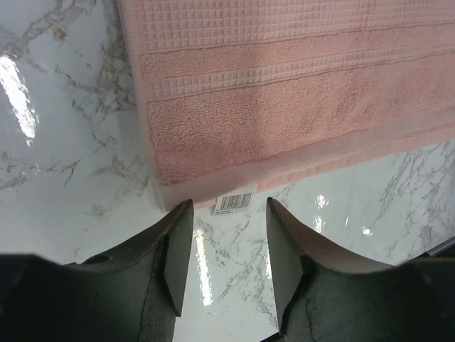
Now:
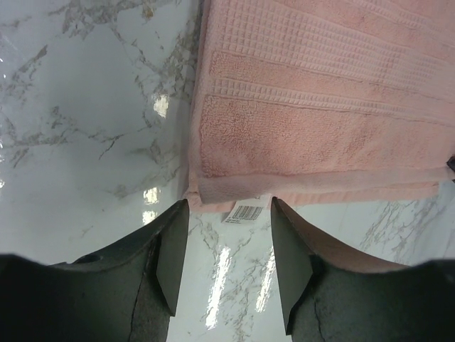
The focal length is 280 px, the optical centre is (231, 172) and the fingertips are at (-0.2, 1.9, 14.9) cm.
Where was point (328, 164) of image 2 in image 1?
[314, 134]
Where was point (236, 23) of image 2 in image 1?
[157, 16]
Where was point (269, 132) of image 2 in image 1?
[234, 119]
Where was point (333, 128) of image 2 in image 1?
[312, 95]
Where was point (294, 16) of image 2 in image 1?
out of view
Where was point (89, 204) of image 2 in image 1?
[71, 228]
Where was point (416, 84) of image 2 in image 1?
[415, 15]
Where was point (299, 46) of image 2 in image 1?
[243, 18]
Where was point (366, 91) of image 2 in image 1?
[346, 43]
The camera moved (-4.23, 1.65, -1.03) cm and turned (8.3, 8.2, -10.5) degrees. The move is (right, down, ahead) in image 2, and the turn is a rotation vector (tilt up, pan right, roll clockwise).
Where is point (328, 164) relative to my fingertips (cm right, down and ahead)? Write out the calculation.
Match in image 1: (314, 134)
Lens distortion: small
With the camera's turn undone = (314, 134) rotated by (-8.3, -8.2, 10.5) degrees = (273, 187)
Disparity in x = 273 - 328 = -55 px
Pixels from centre = 273 - 231 = 42 px
Depth = (focal length * move right - pixels from centre * move ahead) / disparity = (280 * (-4.23) - 42 * (-1.03)) / (-55) = (-1184.4 - (-43.26)) / (-55) = -1141.14 / (-55) = 20.7 cm
Right of the camera = (x - centre x) * depth / focal length = (328 - 231) * 20.7 / 280 = 7.2 cm
Down from the camera = (y - centre y) * depth / focal length = (164 - 172) * 20.7 / 280 = -0.6 cm
Offset = (right, down, depth) - fingertips = (7.2, -0.6, 20.7) - (-0.2, 1.9, 14.9) = (7.4, -2.5, 5.8) cm
Between the fingers? no
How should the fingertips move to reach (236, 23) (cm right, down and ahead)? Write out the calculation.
Match in image 1: (157, 16)
Lens distortion: small
With the camera's turn undone = (157, 16) rotated by (-8.3, -8.2, 10.5) degrees = (145, 47)
Disparity in x = 145 - 236 = -91 px
Pixels from centre = 145 - 231 = -86 px
Depth = (focal length * move right - pixels from centre * move ahead) / disparity = (280 * (-4.23) - (-86) * (-1.03)) / (-91) = (-1184.4 - 88.58) / (-91) = -1272.98 / (-91) = 14.0 cm
Right of the camera = (x - centre x) * depth / focal length = (236 - 231) * 14.0 / 280 = 0.2 cm
Down from the camera = (y - centre y) * depth / focal length = (23 - 172) * 14.0 / 280 = -7.5 cm
Offset = (right, down, depth) - fingertips = (0.2, -7.5, 14.0) - (-0.2, 1.9, 14.9) = (0.4, -9.4, -0.9) cm
Between the fingers? no
